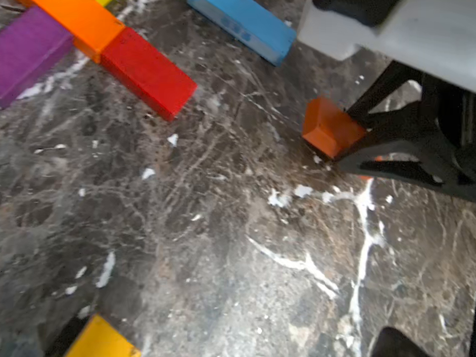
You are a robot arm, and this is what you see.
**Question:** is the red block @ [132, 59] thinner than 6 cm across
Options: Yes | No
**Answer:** Yes

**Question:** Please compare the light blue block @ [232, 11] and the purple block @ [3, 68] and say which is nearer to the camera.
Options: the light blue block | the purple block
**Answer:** the purple block

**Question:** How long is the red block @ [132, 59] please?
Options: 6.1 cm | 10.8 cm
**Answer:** 6.1 cm

